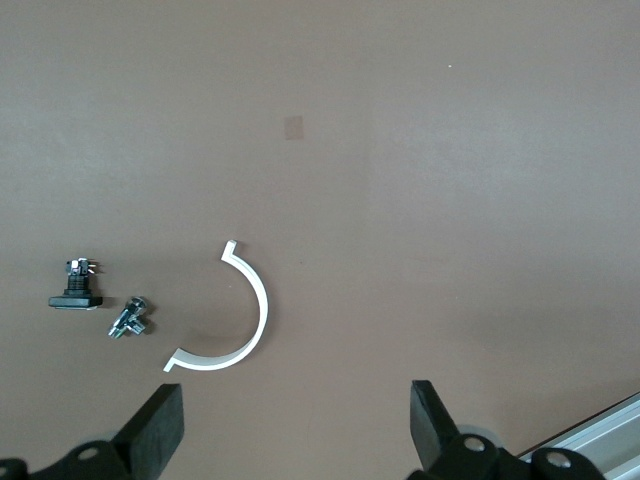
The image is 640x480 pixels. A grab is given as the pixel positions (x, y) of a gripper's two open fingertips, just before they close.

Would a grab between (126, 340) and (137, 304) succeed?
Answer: No

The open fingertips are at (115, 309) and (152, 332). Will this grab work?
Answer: Yes

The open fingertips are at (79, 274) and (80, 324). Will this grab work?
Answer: No

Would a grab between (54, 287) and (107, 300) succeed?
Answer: Yes

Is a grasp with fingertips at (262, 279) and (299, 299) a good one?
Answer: No

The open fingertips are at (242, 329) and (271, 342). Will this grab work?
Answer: Yes

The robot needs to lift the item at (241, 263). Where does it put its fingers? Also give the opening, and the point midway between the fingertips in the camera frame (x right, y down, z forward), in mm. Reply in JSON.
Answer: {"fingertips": [[247, 329], [267, 339]], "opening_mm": 30, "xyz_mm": [-89, 122, 523]}

